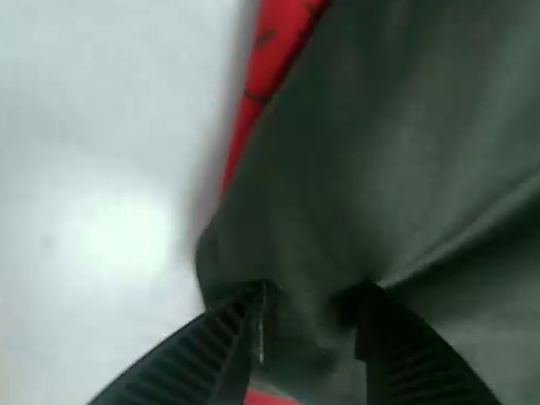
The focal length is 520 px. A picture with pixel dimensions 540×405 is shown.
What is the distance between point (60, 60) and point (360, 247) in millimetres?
88

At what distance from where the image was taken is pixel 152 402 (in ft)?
0.296

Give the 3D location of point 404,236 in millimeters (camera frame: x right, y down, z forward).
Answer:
(32, 8, 121)

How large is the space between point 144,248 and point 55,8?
6.6cm

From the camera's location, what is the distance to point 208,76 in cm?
13.3

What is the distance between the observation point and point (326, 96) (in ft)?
0.372

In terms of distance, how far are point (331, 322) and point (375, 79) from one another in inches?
2.38

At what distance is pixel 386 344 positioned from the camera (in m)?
0.104

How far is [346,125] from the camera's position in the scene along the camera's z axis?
114mm

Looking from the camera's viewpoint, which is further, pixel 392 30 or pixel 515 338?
pixel 515 338

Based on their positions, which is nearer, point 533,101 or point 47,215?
point 533,101

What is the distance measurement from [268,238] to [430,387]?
5.2 cm

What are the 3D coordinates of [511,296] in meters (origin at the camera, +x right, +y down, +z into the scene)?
(0.059, 0.023, 0.125)

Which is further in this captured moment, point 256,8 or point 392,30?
point 256,8

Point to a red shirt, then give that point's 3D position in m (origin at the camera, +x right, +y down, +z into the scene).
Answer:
(287, 10), at (0.004, -0.041, 0.112)

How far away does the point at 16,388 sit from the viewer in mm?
172

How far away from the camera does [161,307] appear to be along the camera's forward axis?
0.158m

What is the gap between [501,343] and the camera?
0.134 meters
